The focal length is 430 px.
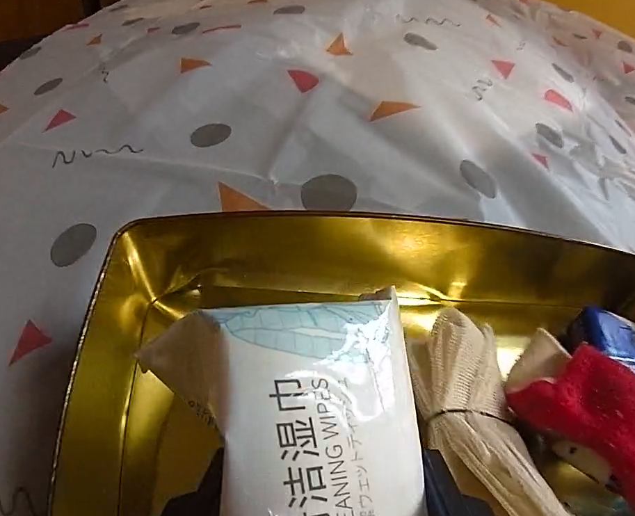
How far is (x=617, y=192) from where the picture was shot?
11.93 inches

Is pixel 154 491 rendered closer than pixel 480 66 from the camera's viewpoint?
Yes

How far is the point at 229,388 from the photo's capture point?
0.089m

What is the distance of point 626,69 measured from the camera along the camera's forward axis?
53.8 cm

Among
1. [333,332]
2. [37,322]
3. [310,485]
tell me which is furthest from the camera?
[37,322]

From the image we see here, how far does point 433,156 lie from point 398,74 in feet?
0.307

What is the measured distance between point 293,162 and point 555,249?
0.503 feet

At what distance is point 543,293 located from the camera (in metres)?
0.203

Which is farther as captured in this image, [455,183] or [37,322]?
[455,183]

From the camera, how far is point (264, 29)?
13.69 inches

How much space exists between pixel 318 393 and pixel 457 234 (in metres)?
0.111

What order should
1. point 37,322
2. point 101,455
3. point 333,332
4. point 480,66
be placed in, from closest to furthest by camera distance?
point 333,332, point 101,455, point 37,322, point 480,66

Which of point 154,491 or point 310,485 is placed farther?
point 154,491

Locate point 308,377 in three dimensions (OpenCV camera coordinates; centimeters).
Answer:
(-0.2, 2.7, 9.3)

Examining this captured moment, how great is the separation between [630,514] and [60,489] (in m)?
0.196

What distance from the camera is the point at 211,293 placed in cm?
19.4

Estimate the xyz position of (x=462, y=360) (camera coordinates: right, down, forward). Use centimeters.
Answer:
(5.4, 3.7, 14.9)

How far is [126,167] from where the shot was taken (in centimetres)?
25.5

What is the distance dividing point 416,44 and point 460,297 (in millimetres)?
256

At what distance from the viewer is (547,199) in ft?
0.862

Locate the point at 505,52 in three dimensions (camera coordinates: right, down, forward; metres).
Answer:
(0.190, -0.225, 0.381)

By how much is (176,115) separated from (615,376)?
0.985ft

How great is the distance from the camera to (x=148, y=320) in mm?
183
